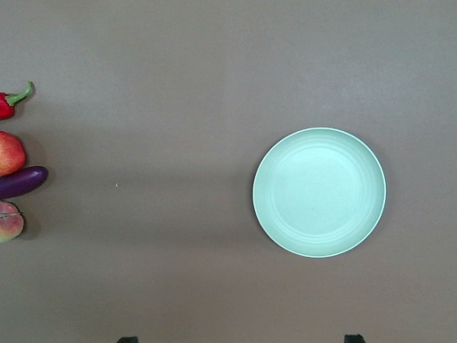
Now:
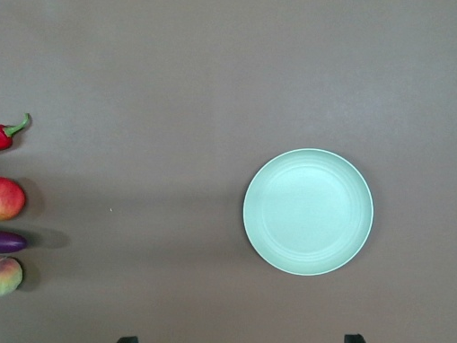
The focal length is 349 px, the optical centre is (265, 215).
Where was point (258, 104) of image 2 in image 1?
[271, 79]
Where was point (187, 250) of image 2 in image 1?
[193, 229]
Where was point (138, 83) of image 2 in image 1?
[147, 52]
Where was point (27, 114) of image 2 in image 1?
[30, 82]
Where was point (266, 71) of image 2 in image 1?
[281, 44]
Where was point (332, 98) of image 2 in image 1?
[349, 75]
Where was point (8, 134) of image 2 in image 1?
[10, 103]
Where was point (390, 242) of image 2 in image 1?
[400, 227]
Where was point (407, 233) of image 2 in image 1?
[418, 218]
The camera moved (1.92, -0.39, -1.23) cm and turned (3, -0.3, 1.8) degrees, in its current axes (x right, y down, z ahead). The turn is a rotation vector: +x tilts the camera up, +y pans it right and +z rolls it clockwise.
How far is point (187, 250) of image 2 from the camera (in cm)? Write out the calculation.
Match in image 1: (193, 229)
Lens distortion: small
With the camera's turn undone = (193, 229) rotated by (-3, 0.3, -1.8) degrees = (195, 250)
Parallax in x = 195 - 187 = 8 px, too small to triangulate
Depth ≈ 65.7 cm
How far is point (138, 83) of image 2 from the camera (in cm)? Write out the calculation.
Match in image 1: (147, 52)
Lens distortion: small
With the camera's turn undone = (147, 52) rotated by (-3, 0.3, -1.8) degrees = (147, 78)
Parallax in x = 147 - 138 = 9 px, too small to triangulate
Depth ≈ 60.4 cm
